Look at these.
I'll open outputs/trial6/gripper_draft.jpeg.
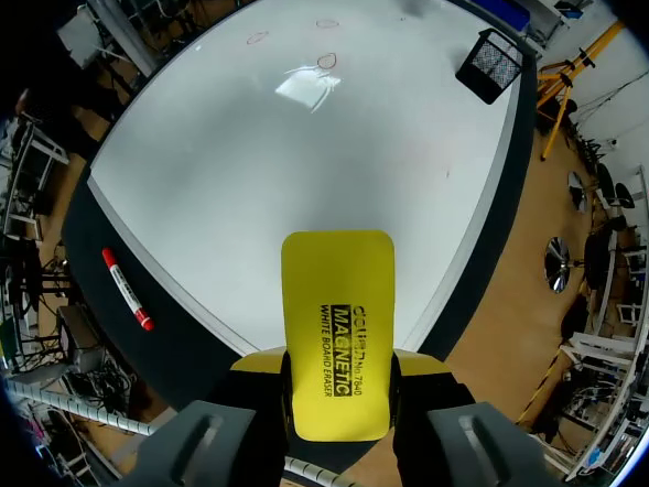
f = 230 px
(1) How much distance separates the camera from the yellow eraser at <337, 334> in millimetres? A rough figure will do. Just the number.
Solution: 86
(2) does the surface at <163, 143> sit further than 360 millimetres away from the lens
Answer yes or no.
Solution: no
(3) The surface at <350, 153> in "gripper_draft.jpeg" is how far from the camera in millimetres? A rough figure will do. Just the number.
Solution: 230
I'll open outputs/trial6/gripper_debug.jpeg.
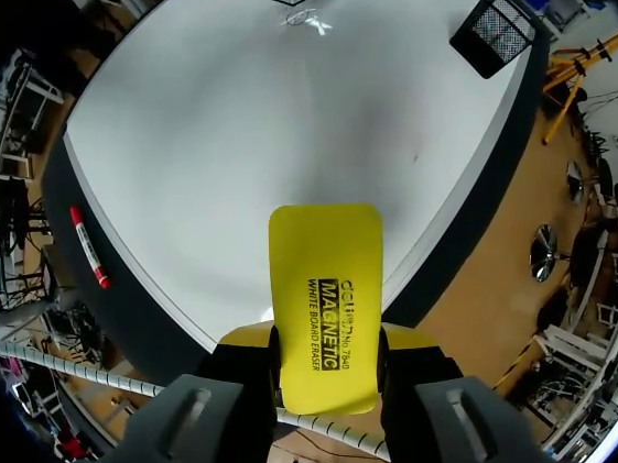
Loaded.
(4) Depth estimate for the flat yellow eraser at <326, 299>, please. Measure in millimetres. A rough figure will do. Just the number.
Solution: 93
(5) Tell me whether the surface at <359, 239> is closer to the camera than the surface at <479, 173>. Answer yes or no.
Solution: yes
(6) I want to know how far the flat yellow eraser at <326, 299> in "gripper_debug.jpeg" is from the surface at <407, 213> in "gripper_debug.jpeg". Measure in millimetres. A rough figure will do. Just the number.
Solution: 137
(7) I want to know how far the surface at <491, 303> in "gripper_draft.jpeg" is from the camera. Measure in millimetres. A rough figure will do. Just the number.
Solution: 956
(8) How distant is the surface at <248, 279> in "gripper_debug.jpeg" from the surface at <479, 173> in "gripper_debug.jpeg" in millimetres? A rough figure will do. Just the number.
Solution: 255
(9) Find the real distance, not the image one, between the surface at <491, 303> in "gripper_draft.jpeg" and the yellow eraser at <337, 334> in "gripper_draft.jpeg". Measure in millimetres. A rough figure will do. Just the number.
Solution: 1259
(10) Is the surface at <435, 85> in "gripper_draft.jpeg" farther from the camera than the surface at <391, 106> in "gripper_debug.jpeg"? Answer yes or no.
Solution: yes
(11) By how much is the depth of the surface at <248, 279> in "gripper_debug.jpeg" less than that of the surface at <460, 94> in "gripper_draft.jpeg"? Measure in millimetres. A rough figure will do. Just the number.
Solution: 38
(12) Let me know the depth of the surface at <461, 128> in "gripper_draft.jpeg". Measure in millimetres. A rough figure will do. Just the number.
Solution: 233
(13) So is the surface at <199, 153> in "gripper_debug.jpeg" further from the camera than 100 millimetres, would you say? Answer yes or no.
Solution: yes
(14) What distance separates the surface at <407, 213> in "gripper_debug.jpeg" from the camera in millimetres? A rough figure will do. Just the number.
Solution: 195
